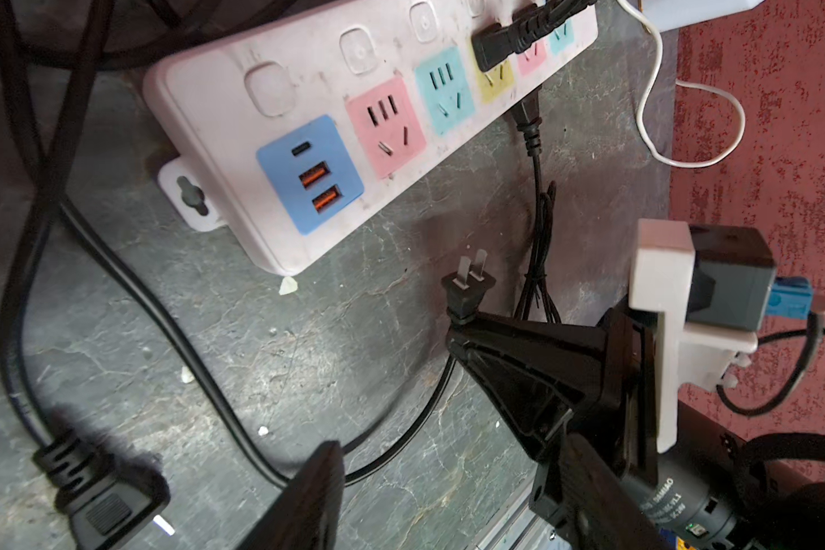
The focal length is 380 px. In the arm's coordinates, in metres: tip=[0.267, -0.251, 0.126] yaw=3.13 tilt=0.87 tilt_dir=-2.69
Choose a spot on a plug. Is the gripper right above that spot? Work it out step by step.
Plug: pixel (111, 499)
Spot straight below the gripper: (269, 338)
Offset right in the picture ≈ -0.059 m
Offset up in the picture ≈ -0.033 m
Picture right, in the arm's axes = (cos(yaw), sin(yaw)) = (cos(3.13), sin(3.13)) = (-1.000, 0.012)
Picture up, in the arm's axes = (-sin(yaw), cos(yaw)) = (-0.012, -1.000)
Move = offset right × picture right + offset up × picture up = -0.059 × (-1.000, 0.012) + (-0.033) × (-0.012, -1.000) = (0.059, 0.032) m
New position = tip + move = (0.267, -0.251) + (0.059, 0.032) = (0.326, -0.219) m
Length of the move = √(0.059² + 0.032²) = 0.067 m
Lined up (within 0.02 m)? 0.067 ≥ 0.02, so no
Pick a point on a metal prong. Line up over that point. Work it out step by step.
Metal prong: pixel (476, 273)
Spot straight below the gripper: (269, 338)
Offset right in the picture ≈ 0.093 m
Offset up in the picture ≈ 0.020 m
Picture right, in the arm's axes = (cos(yaw), sin(yaw)) = (cos(3.13), sin(3.13)) = (-1.000, 0.012)
Picture up, in the arm's axes = (-sin(yaw), cos(yaw)) = (-0.012, -1.000)
Move = offset right × picture right + offset up × picture up = 0.093 × (-1.000, 0.012) + 0.020 × (-0.012, -1.000) = (-0.093, -0.019) m
New position = tip + move = (0.267, -0.251) + (-0.093, -0.019) = (0.174, -0.270) m
Length of the move = √((-0.093)² + (-0.019)²) = 0.095 m
Lined up before the move (within 0.02 m)? 0.095 ≥ 0.02, so no
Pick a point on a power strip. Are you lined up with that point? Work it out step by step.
Power strip: pixel (310, 112)
Spot straight below the gripper: (269, 338)
Offset right in the picture ≈ 0.008 m
Offset up in the picture ≈ 0.090 m
Picture right, in the arm's axes = (cos(yaw), sin(yaw)) = (cos(3.13), sin(3.13)) = (-1.000, 0.012)
Picture up, in the arm's axes = (-sin(yaw), cos(yaw)) = (-0.012, -1.000)
Move = offset right × picture right + offset up × picture up = 0.008 × (-1.000, 0.012) + 0.090 × (-0.012, -1.000) = (-0.009, -0.090) m
New position = tip + move = (0.267, -0.251) + (-0.009, -0.090) = (0.258, -0.341) m
Length of the move = √((-0.009)² + (-0.090)²) = 0.090 m
Lined up (within 0.02 m)? 0.090 ≥ 0.02, so no
